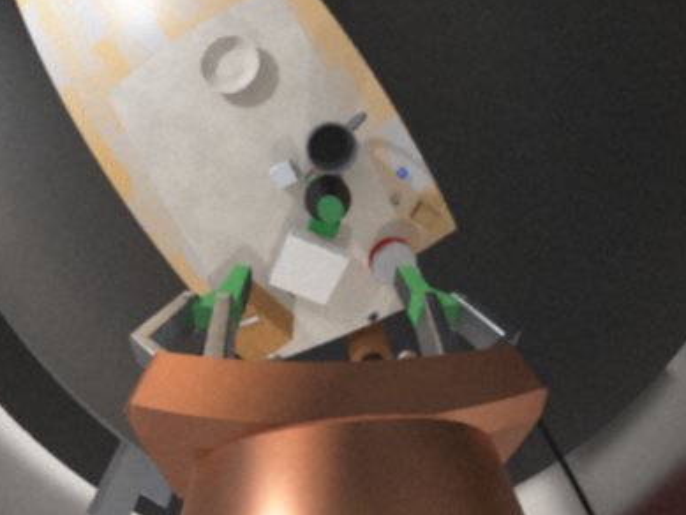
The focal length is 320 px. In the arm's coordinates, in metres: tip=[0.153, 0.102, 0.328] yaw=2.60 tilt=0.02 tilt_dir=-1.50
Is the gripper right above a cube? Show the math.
Cube: at (284, 175)
Where the gripper would land: (313, 165)
Error right in the picture ~ -0.045 m
Error up in the picture ~ -0.011 m
Picture right, in the arm's axes = (cos(yaw), sin(yaw)) = (cos(2.60), sin(2.60)) = (-0.857, 0.516)
Picture up, in the arm's axes = (-sin(yaw), cos(yaw)) = (-0.516, -0.857)
Move = error right * picture right + error up * picture up = -0.045 * (-0.857, 0.516) + (-0.011) * (-0.516, -0.857) = (0.044, -0.014) m
Goal = tip + move = (0.153, 0.102) + (0.044, -0.014) = (0.197, 0.088) m
Length of the move = sqrt(0.044**2 + (-0.014)**2) = 0.046 m
Lined up (within 0.02 m)? 0.046 >= 0.02, so no
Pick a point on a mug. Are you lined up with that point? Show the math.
Mug: at (334, 145)
Where the gripper would land: (313, 165)
Error right in the picture ~ 0.034 m
Error up in the picture ~ 0.035 m
Picture right, in the arm's axes = (cos(yaw), sin(yaw)) = (cos(2.60), sin(2.60)) = (-0.857, 0.516)
Picture up, in the arm's axes = (-sin(yaw), cos(yaw)) = (-0.516, -0.857)
Move = error right * picture right + error up * picture up = 0.034 * (-0.857, 0.516) + 0.035 * (-0.516, -0.857) = (-0.047, -0.012) m
Goal = tip + move = (0.153, 0.102) + (-0.047, -0.012) = (0.106, 0.090) m
Length of the move = sqrt((-0.047)**2 + (-0.012)**2) = 0.049 m
Lined up (within 0.02 m)? 0.049 >= 0.02, so no
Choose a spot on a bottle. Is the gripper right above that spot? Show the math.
Bottle: at (327, 189)
Where the gripper would land: (313, 165)
Error right in the picture ~ 0.016 m
Error up in the picture ~ -0.010 m
Picture right, in the arm's axes = (cos(yaw), sin(yaw)) = (cos(2.60), sin(2.60)) = (-0.857, 0.516)
Picture up, in the arm's axes = (-sin(yaw), cos(yaw)) = (-0.516, -0.857)
Move = error right * picture right + error up * picture up = 0.016 * (-0.857, 0.516) + (-0.010) * (-0.516, -0.857) = (-0.009, 0.017) m
Goal = tip + move = (0.153, 0.102) + (-0.009, 0.017) = (0.144, 0.119) m
Length of the move = sqrt((-0.009)**2 + 0.017**2) = 0.019 m
Lined up (within 0.02 m)? 0.019 < 0.02, so yes
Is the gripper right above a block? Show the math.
Block: at (325, 228)
Where the gripper would land: (313, 165)
Error right in the picture ~ 0.021 m
Error up in the picture ~ -0.102 m
Picture right, in the arm's axes = (cos(yaw), sin(yaw)) = (cos(2.60), sin(2.60)) = (-0.857, 0.516)
Picture up, in the arm's axes = (-sin(yaw), cos(yaw)) = (-0.516, -0.857)
Move = error right * picture right + error up * picture up = 0.021 * (-0.857, 0.516) + (-0.102) * (-0.516, -0.857) = (0.035, 0.098) m
Goal = tip + move = (0.153, 0.102) + (0.035, 0.098) = (0.188, 0.200) m
Length of the move = sqrt(0.035**2 + 0.098**2) = 0.104 m
Lined up (within 0.02 m)? 0.104 >= 0.02, so no
